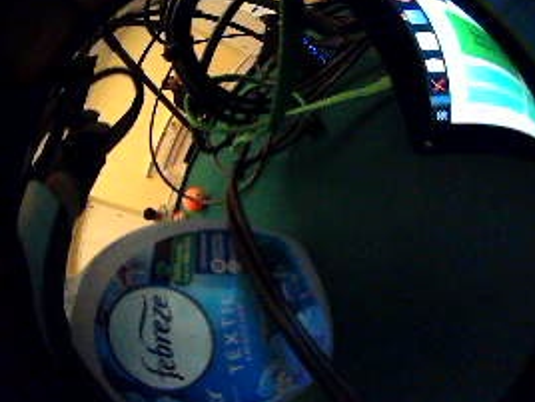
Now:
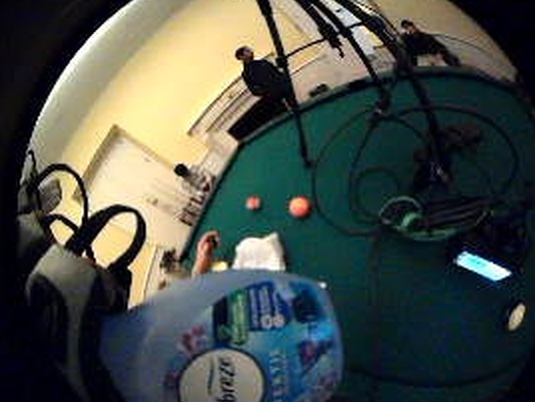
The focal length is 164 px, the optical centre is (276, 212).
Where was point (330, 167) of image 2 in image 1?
[224, 142]
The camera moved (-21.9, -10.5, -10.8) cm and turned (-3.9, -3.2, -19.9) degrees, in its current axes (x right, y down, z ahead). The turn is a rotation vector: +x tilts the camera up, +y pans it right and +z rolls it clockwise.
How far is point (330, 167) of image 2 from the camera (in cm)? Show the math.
Match in image 1: (224, 142)
Lens distortion: too large to triangulate
Estimated depth ≈ 51.0 cm
